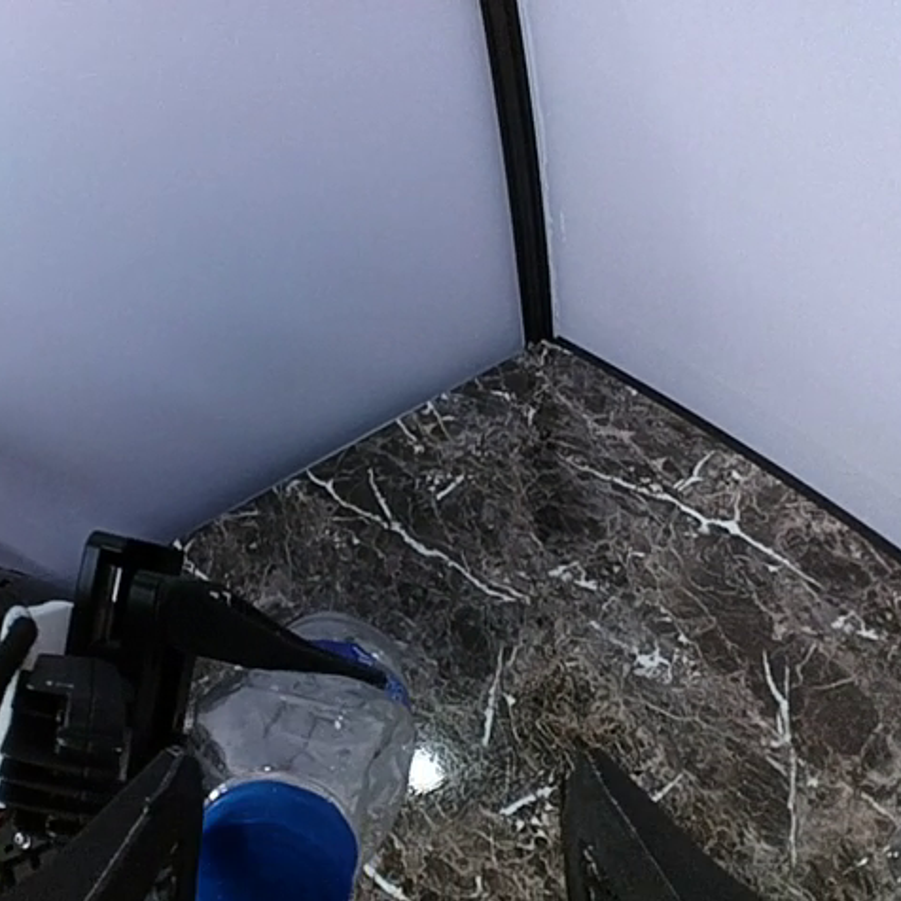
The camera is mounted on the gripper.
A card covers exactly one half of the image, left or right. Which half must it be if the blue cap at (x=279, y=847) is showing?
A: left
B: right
B: right
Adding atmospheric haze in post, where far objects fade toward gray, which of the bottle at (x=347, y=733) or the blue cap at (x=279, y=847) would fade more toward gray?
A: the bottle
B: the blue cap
A: the bottle
